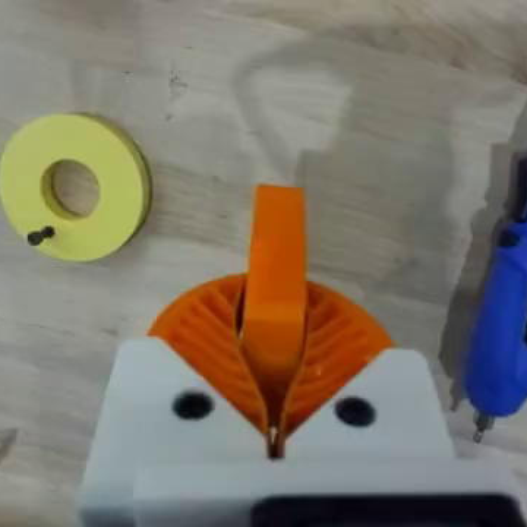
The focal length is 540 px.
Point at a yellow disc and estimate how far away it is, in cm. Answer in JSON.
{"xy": [63, 138], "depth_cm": 31.1}
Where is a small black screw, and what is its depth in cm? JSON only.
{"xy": [40, 234], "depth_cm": 31.8}
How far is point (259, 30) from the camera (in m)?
0.301
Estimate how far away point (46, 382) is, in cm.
37.6
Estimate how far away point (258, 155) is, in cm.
32.1
